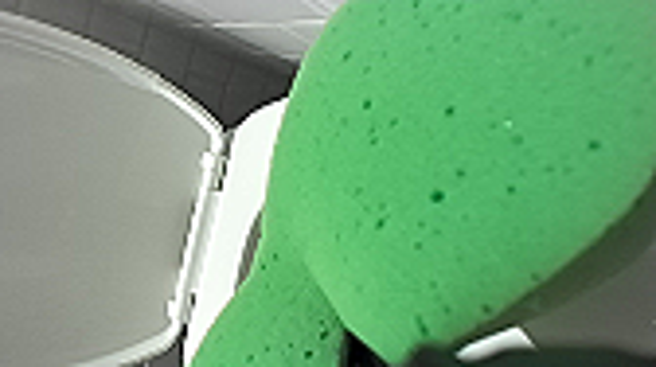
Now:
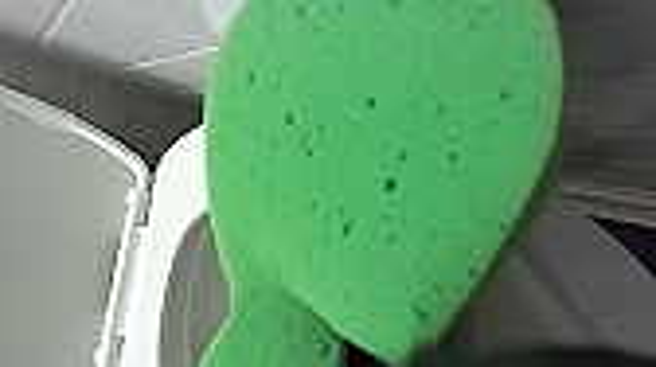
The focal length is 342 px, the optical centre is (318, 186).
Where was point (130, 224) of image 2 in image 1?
[205, 189]
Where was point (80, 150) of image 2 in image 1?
[160, 109]
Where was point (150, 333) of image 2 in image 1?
[224, 295]
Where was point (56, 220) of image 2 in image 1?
[137, 178]
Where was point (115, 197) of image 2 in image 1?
[190, 158]
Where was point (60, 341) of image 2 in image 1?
[138, 291]
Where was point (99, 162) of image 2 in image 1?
[177, 122]
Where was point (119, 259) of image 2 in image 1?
[193, 223]
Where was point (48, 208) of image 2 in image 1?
[130, 166]
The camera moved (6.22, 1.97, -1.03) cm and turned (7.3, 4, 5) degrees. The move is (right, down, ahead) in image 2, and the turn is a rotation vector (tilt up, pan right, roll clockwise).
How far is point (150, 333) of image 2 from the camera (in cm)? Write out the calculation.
In image 1: (224, 295)
Lens distortion: small
With the camera's turn undone = (224, 295) rotated by (-7.3, -4, -5) degrees = (205, 358)
Shift in x = 205 - 150 = 55 px
Pixels from centre = 205 - 318 = -113 px
Depth = (focal length * move right - pixels from centre * move ahead) / shift = (342 * 6.22 - (-113) * (-1.03)) / 55 = (2127.24 - 116.39) / 55 = 2010.85 / 55 = 36.6 cm
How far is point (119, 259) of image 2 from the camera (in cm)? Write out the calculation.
In image 1: (193, 223)
Lens distortion: small
With the camera's turn undone = (193, 223) rotated by (-7.3, -4, -5) degrees = (168, 282)
Shift in x = 168 - 119 = 49 px
Pixels from centre = 168 - 318 = -150 px
Depth = (focal length * move right - pixels from centre * move ahead) / shift = (342 * 6.22 - (-150) * (-1.03)) / 49 = (2127.24 - 154.5) / 49 = 1972.74 / 49 = 40.3 cm
